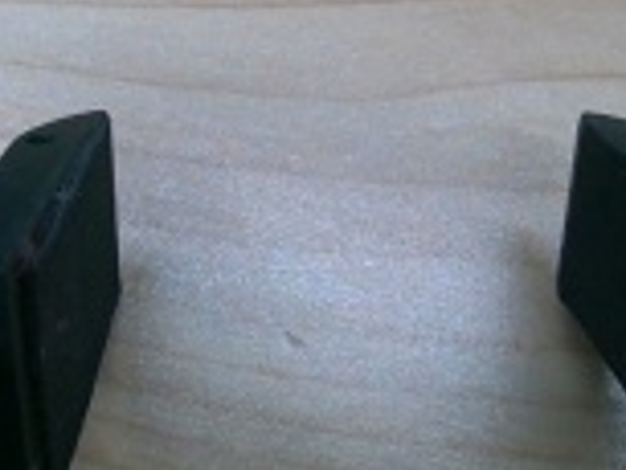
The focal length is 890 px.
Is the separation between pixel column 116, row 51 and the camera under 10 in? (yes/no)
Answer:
yes
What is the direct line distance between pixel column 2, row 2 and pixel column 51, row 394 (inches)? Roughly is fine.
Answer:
roughly 3 in
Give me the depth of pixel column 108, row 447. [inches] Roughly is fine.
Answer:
roughly 4 in
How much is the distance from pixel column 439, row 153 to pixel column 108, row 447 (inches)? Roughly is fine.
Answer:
roughly 2 in
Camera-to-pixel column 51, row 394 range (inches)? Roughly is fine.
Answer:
roughly 3 in
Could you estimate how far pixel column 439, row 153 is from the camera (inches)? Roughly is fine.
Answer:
roughly 5 in
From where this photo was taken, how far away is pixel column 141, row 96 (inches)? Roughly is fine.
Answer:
roughly 5 in
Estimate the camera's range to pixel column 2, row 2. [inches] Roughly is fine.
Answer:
roughly 5 in
